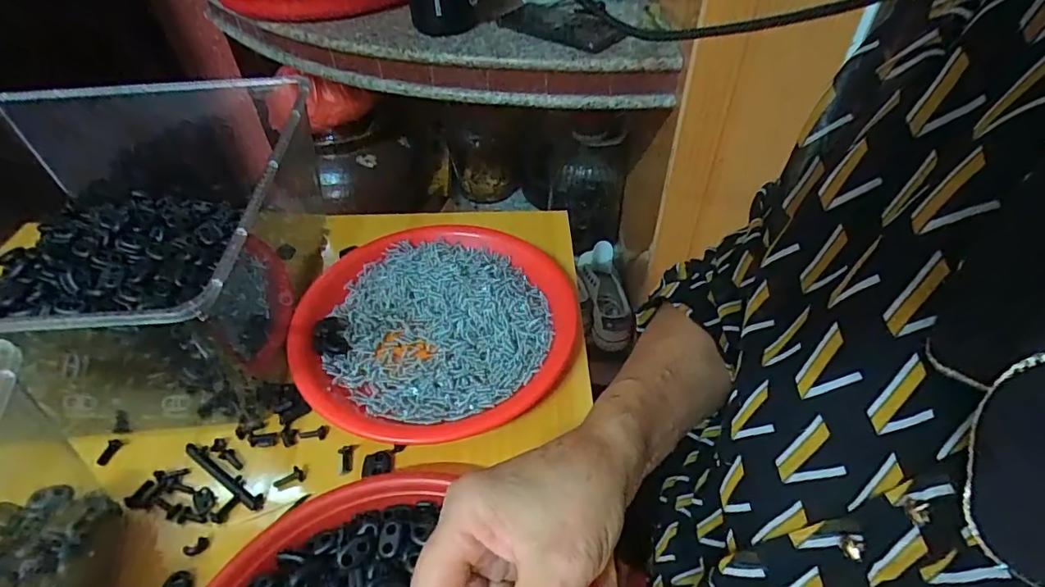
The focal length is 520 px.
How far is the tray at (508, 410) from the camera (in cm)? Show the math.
Endpoints: (287, 335), (582, 335)
Real size ≈ 24.6 cm
Apparent size = 582 − 287 = 295 px
Depth = focal length × real size ÷ apparent size = 520 × 24.6 ÷ 295 = 43.4 cm
